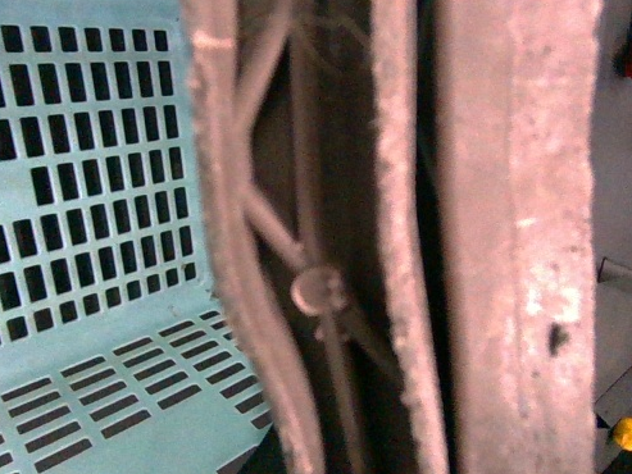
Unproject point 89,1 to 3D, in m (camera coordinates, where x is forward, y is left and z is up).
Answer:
(0.275, 0.121, 0.126)

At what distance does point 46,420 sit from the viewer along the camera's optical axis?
0.276 meters

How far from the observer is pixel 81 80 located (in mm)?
287

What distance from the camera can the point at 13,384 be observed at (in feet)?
0.980

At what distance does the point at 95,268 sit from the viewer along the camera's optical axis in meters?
0.314

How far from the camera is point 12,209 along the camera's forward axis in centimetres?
28.2

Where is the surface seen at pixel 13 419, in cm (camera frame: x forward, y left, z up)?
(27.7, 15.8, -9.5)

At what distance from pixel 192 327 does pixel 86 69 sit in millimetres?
172

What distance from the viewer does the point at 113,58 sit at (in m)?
0.293

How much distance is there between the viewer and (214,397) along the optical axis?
28.9 cm

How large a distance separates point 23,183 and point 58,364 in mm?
110

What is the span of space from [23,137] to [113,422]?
15.7cm

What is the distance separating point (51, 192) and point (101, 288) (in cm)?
6.5

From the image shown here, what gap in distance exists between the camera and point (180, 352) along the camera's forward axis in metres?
0.327

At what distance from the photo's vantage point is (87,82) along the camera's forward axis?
0.289 m

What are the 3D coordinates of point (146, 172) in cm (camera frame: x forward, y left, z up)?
(32.2, 10.4, 4.0)

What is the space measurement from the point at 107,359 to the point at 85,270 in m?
0.056

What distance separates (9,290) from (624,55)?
2.961 feet
